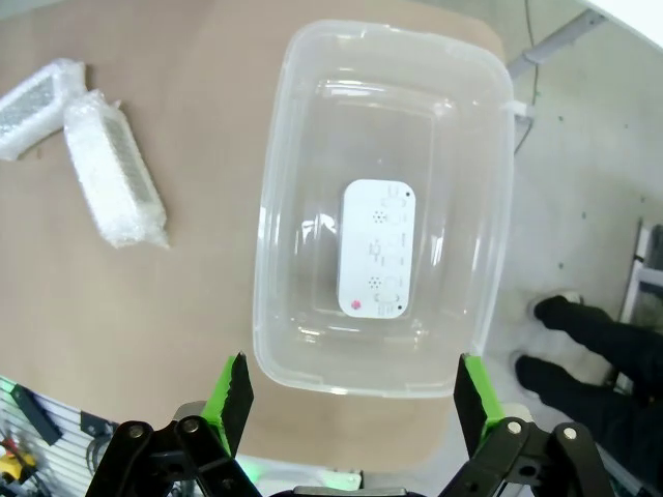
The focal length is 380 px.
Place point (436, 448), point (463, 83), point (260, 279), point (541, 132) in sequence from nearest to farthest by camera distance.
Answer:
point (260, 279) < point (463, 83) < point (436, 448) < point (541, 132)

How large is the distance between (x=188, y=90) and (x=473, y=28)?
35.5cm

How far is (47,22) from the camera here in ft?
1.185

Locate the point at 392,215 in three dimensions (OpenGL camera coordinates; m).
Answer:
(0.058, 0.040, -0.356)

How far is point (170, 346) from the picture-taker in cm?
42.0

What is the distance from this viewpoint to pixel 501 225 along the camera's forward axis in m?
0.317

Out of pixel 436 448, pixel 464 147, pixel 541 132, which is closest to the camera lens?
pixel 464 147

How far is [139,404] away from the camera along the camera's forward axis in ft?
1.407

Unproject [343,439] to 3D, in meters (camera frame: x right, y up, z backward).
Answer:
(0.016, -0.230, -0.438)

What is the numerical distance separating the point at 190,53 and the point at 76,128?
161 mm

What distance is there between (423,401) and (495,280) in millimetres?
198

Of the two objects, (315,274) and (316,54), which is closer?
(316,54)

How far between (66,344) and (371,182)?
0.449 meters

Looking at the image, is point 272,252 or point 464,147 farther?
point 464,147

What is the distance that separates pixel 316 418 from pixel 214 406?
14.33 inches

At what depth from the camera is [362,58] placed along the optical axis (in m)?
0.351

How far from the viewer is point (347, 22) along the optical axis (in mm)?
285

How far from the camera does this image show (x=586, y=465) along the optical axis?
0.068 metres

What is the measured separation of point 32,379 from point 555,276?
1.561m

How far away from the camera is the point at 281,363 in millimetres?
329

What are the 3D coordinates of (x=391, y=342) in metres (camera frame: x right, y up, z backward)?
(0.070, -0.099, -0.428)

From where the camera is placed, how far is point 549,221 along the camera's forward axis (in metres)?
1.233

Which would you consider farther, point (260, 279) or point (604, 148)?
point (604, 148)
